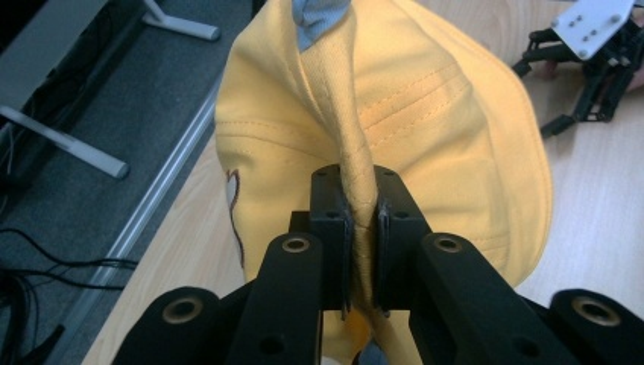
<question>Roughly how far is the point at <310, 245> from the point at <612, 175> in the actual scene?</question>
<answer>44 cm</answer>
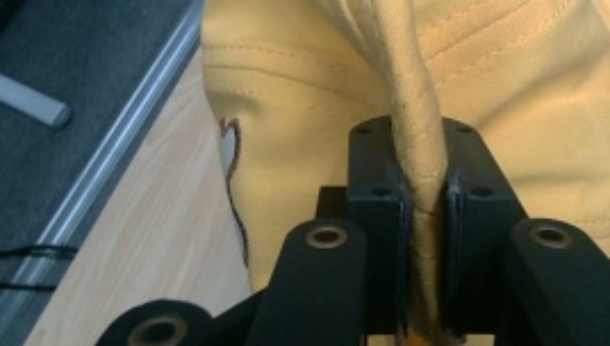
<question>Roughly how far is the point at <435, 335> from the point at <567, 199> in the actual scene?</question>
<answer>6 cm</answer>
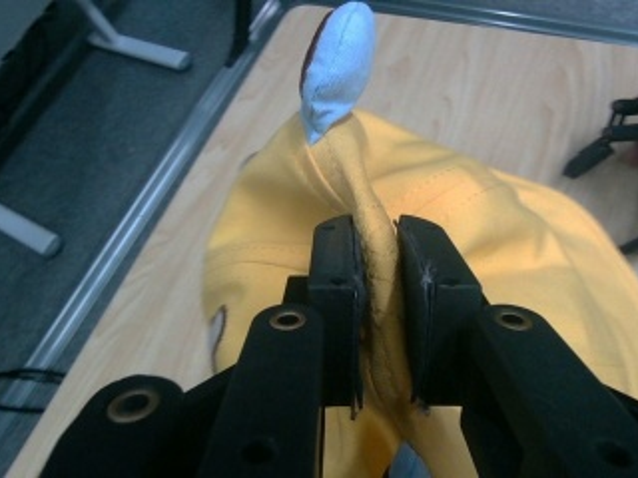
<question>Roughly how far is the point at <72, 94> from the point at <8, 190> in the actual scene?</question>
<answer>41 cm</answer>
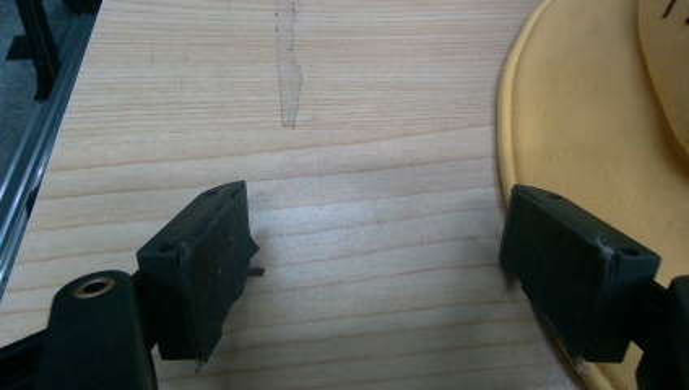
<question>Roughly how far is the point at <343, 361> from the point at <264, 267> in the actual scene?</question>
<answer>3 cm</answer>
